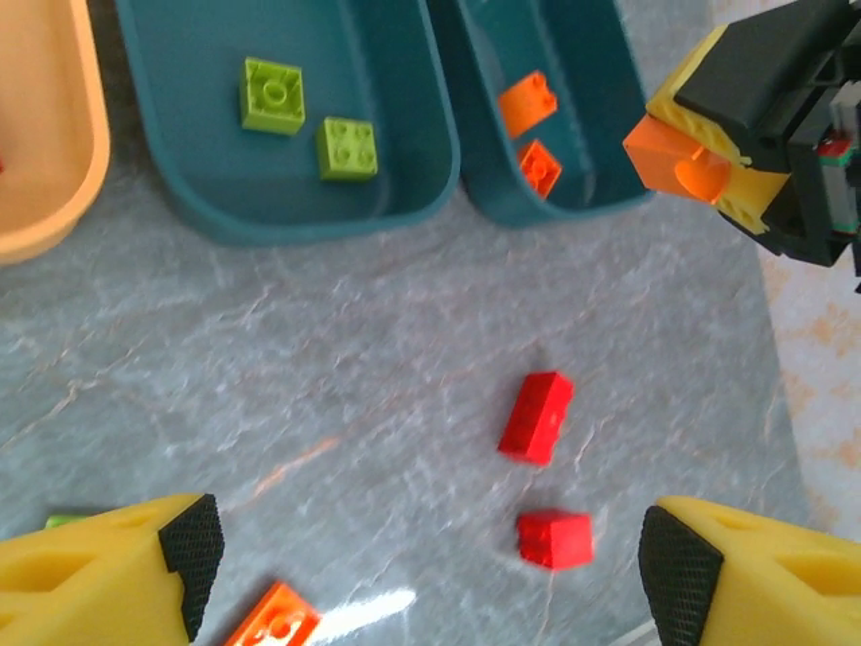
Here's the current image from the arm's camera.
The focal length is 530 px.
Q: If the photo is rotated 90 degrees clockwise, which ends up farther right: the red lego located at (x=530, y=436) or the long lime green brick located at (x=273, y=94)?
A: The long lime green brick
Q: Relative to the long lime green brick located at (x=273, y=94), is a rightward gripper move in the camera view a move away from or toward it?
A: Away from
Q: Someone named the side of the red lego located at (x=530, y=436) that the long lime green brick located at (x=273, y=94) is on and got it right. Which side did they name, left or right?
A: Left
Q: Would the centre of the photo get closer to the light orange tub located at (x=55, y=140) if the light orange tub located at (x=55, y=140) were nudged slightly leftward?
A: No
